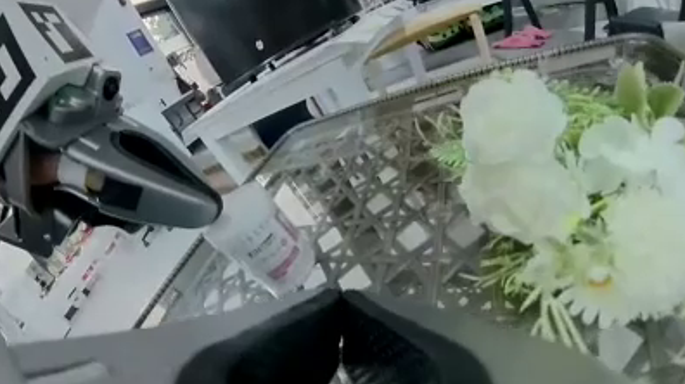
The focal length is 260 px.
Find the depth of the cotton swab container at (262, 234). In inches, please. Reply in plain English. About 7.1in from the camera.
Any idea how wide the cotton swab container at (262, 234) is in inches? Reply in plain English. Somewhere near 2.1in.
